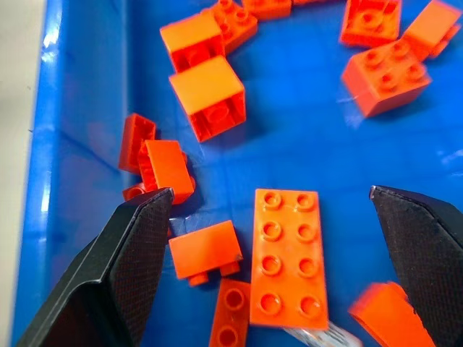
Any idea how wide the long eight-stud block at (287, 256) is? Roughly is fine.
=> 3 centimetres wide.
The long eight-stud block at (287, 256), length end to end? Roughly is fine.
=> That's around 6 centimetres.
How far does the camera sit from the long eight-stud block at (287, 256)? Roughly is fine.
=> Roughly 12 centimetres.
